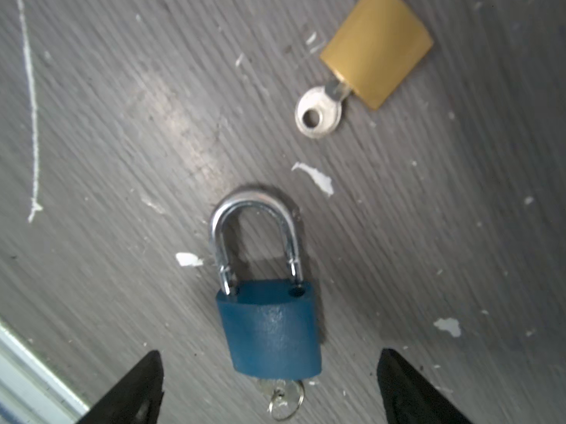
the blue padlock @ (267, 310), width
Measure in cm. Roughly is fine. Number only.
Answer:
3
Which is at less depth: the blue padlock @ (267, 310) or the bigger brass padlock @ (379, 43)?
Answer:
bigger brass padlock
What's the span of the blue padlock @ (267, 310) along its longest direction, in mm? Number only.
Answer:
69
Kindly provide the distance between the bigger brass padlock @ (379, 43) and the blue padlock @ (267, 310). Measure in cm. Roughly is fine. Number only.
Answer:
8
